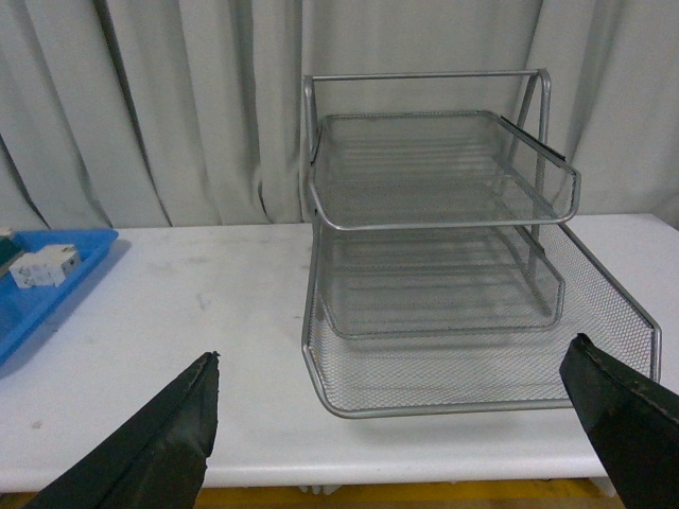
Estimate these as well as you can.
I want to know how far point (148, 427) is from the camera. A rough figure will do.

approximately 7 centimeters

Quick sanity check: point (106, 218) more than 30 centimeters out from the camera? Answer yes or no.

yes

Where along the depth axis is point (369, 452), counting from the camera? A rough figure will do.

approximately 37 centimeters

